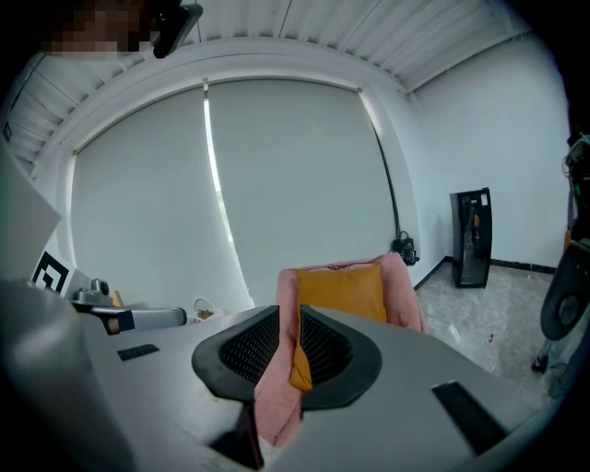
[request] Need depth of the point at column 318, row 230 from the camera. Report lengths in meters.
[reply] I'd say 1.090 meters.
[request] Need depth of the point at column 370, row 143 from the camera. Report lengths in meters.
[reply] I'd say 1.219 meters.
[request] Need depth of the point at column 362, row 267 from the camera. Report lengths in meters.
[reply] I'd say 0.610 meters.
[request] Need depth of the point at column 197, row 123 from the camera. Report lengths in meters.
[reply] I'd say 0.761 meters.
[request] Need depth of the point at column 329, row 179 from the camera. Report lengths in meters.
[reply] I'd say 1.090 meters.
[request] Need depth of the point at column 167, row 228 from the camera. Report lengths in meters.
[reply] I'd say 0.789 meters.
